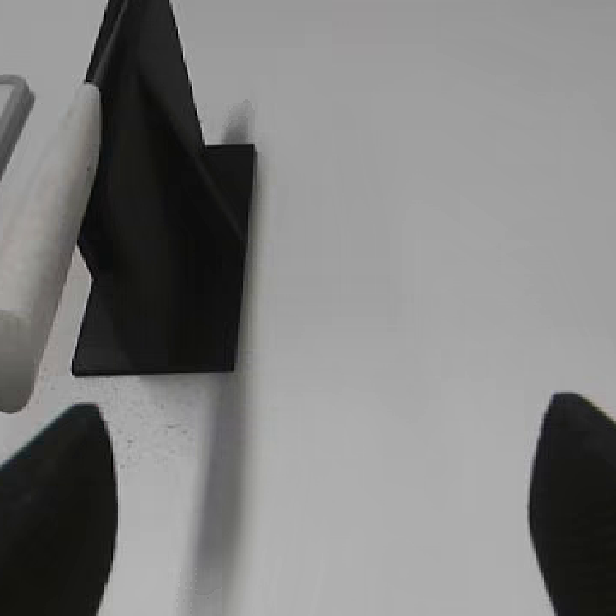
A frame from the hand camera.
How much further along its pointing direction must the tool tip go to reach the level of the black stand located at [163, 243], in millimeters? Number only. Answer: 264
Does reaching the black stand located at [163, 243] mean moving the hand left or right? Answer: left
